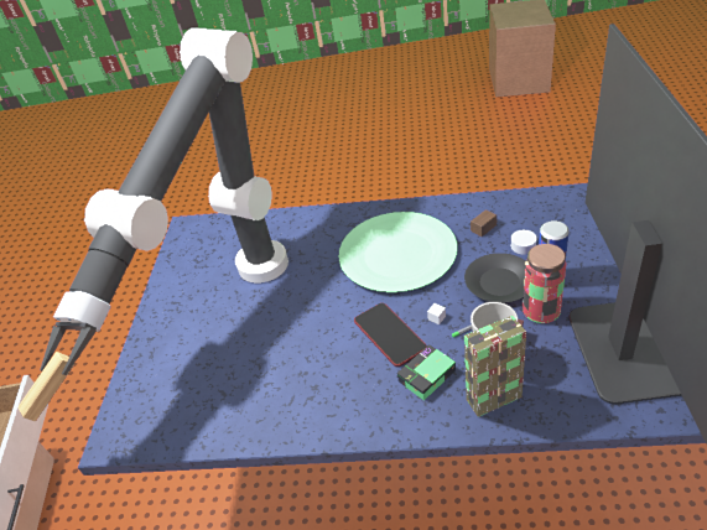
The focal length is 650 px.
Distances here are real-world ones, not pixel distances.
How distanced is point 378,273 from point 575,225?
0.45 metres

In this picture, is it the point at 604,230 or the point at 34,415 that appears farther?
the point at 604,230

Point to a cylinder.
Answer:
[523, 242]

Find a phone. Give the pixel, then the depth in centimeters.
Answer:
(390, 334), 123.3 centimeters

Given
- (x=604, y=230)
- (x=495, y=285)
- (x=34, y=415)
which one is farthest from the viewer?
(x=495, y=285)

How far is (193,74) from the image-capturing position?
111.3cm

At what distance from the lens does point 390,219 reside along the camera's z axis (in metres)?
1.48

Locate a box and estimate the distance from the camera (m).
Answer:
[426,372], 1.133 m

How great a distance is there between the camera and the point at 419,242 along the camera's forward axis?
1.42 m

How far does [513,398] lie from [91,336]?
675 millimetres

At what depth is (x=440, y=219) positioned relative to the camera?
1.48 metres

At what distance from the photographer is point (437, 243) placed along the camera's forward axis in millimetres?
1404

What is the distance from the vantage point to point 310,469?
1925 millimetres

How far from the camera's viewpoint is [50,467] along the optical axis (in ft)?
6.68

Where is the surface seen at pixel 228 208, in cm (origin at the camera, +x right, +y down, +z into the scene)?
(-24.4, -11.0, 128.6)

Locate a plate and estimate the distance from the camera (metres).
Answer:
(398, 251), 1.409 metres

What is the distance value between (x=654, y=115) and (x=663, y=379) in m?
0.45

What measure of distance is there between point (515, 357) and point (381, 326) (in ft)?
1.03

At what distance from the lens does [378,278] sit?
135.2 cm

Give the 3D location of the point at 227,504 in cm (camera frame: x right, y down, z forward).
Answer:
(-36.5, 69.5, 188.3)
